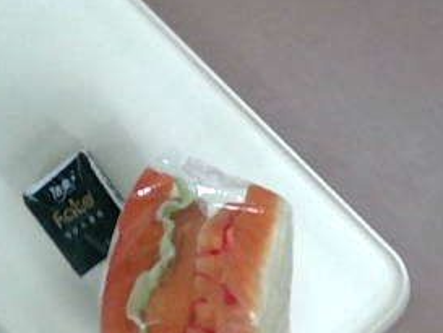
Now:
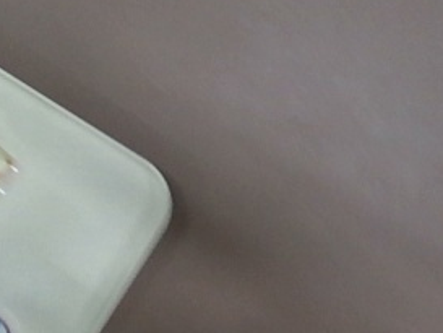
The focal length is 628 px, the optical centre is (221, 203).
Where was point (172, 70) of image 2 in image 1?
[435, 170]
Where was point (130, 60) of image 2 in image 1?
[398, 152]
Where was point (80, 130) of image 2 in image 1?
[332, 207]
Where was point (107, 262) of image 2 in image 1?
out of view
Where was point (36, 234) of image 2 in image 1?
hidden
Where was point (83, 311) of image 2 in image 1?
out of view
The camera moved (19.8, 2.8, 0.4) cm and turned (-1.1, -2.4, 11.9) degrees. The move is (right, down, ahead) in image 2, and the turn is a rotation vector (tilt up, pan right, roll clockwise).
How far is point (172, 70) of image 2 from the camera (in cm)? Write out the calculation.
Same point in image 1: (435, 170)
Lens distortion: small
Corrected for the turn = (435, 170) rotated by (1.1, 2.4, -11.9) degrees = (452, 110)
Disparity in x = 452 - 172 = 280 px
Pixels from centre = 452 - 221 = 231 px
Depth = (focal length · move right - pixels from centre · move ahead) / disparity = (628 · 19.8 - 231 · 0.4) / 280 = (12434.4 - 92.4) / 280 = 12342 / 280 = 44.1 cm
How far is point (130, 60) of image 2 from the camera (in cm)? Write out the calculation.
Same point in image 1: (398, 152)
Lens distortion: small
Corrected for the turn = (398, 152) rotated by (1.1, 2.4, -11.9) degrees = (411, 101)
Disparity in x = 411 - 130 = 281 px
Pixels from centre = 411 - 221 = 190 px
Depth = (focal length · move right - pixels from centre · move ahead) / disparity = (628 · 19.8 - 190 · 0.4) / 281 = (12434.4 - 76) / 281 = 12358.4 / 281 = 44.0 cm
